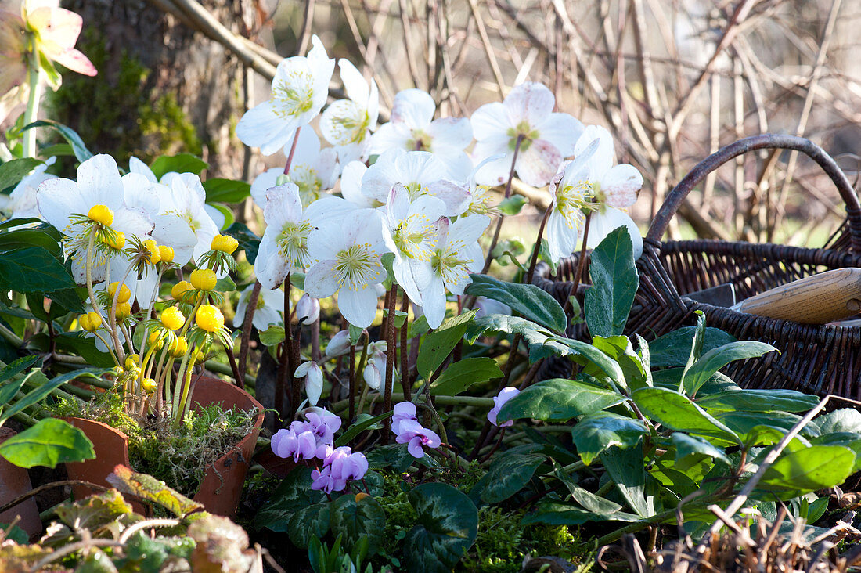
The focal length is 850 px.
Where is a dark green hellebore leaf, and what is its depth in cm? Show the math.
Position in the image: (559, 401)
Endpoints: (502, 407), (625, 396)
Apparent size = sqrt((625 - 502)^2 + (407 - 396)^2) = 123 px
Real size: about 6.8 cm
Depth = focal length * real size / apparent size = 850 * 6.8 / 123 = 47.0 cm
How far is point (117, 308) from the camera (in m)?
0.516
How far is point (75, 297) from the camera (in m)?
0.571
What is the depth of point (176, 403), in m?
0.524
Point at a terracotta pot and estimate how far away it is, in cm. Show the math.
Position in the image: (217, 473)
Endpoints: (67, 464), (255, 444)
Apparent size = sqrt((255 - 67)^2 + (464 - 444)^2) = 189 px
Real size: about 11.4 cm
Depth = focal length * real size / apparent size = 850 * 11.4 / 189 = 51.3 cm
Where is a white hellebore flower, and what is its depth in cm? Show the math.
Position in the image: (91, 212)
Endpoints: (77, 169), (113, 279)
Apparent size = sqrt((113 - 77)^2 + (279 - 169)^2) = 116 px
Real size: about 7.1 cm
Depth = focal length * real size / apparent size = 850 * 7.1 / 116 = 52.0 cm
